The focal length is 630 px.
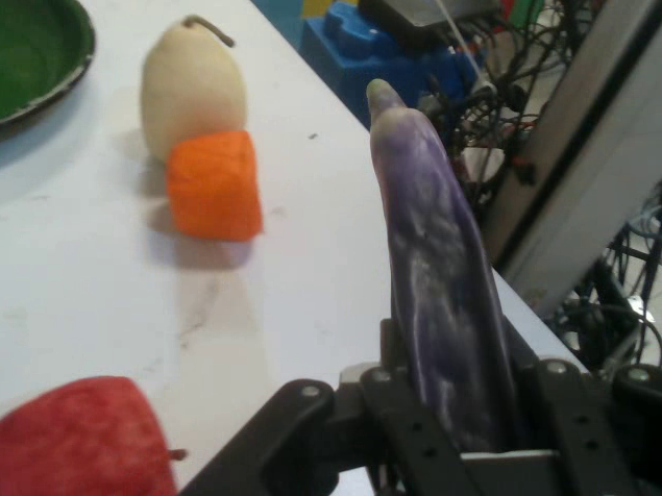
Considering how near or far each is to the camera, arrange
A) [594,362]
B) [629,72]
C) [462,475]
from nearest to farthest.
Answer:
[462,475] → [629,72] → [594,362]

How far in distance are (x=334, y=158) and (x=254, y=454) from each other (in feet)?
1.19

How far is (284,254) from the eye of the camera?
1.266ft

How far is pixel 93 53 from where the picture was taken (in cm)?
42.7

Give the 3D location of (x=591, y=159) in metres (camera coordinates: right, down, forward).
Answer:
(0.245, -0.083, 0.598)

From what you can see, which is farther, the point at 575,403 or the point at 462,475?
the point at 575,403

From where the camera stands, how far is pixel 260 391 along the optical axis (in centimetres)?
32.1

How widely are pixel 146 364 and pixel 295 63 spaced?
312mm

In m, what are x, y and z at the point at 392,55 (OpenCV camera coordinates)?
(0.103, -0.322, 1.057)

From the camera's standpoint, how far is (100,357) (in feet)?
1.03

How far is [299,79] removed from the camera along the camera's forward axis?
519 mm

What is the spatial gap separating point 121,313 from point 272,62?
27.8 centimetres

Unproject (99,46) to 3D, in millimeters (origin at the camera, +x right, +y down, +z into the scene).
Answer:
(-177, -155, 488)

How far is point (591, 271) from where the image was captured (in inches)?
33.65

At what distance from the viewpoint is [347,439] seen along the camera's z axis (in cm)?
13.4

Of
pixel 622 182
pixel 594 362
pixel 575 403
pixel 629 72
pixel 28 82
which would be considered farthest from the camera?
pixel 594 362

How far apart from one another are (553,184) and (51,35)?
467mm

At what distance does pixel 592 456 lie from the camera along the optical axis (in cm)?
10.3

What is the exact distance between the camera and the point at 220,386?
1.043ft

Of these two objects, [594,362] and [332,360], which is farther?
[594,362]

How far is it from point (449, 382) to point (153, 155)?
0.30 meters

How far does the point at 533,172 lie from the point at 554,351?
1.004 feet

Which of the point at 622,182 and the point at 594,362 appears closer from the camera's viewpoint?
the point at 622,182
